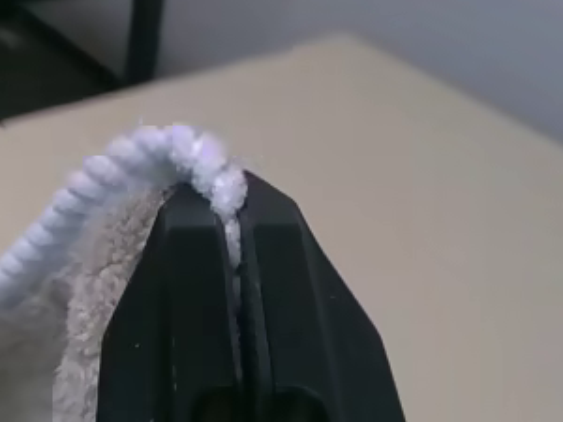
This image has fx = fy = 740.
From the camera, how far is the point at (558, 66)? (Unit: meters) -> 1.20 m
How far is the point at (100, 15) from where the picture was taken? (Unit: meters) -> 2.02 m
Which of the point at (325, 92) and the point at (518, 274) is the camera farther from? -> the point at (325, 92)
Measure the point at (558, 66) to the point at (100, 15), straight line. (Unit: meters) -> 1.28 m
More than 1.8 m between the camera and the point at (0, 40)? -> yes
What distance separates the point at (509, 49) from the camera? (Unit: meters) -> 1.24 m
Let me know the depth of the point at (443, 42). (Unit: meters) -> 1.31 m
